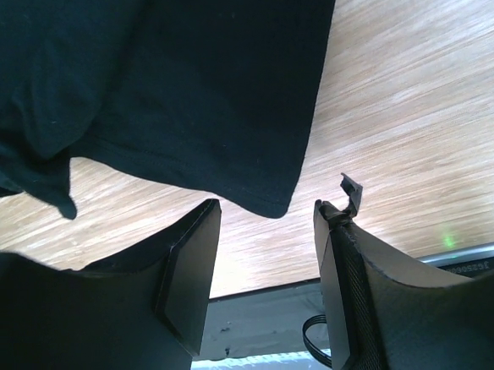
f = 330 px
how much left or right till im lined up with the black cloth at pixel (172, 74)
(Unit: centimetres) For the black cloth: 4.4 centimetres to the left.
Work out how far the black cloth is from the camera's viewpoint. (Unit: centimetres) Looks like 15.3 centimetres.
